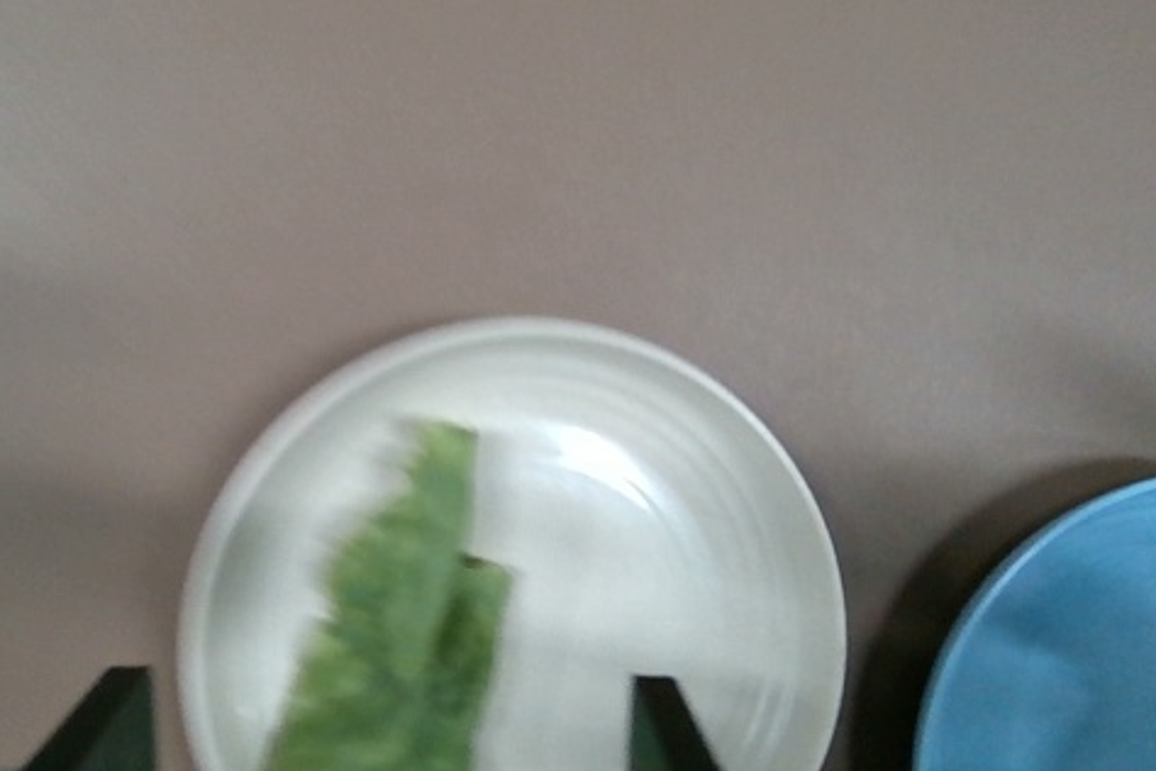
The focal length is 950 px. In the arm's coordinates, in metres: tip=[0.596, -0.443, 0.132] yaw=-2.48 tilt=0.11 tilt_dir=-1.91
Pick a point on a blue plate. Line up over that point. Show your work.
Blue plate: pixel (1069, 740)
Where the gripper would land: (381, 577)
Error right in the picture ~ 0.229 m
Error up in the picture ~ -0.071 m
Picture right, in the arm's axes = (cos(yaw), sin(yaw)) = (cos(-2.48), sin(-2.48)) = (-0.789, -0.614)
Picture up, in the arm's axes = (-sin(yaw), cos(yaw)) = (0.614, -0.789)
Move = error right * picture right + error up * picture up = 0.229 * (-0.789, -0.614) + (-0.071) * (0.614, -0.789) = (-0.224, -0.085) m
Goal = tip + move = (0.596, -0.443) + (-0.224, -0.085) = (0.372, -0.528) m
Distance to move = sqrt((-0.224)**2 + (-0.085)**2) = 0.240 m
Lined up already (within 0.02 m)? 0.240 >= 0.02, so no
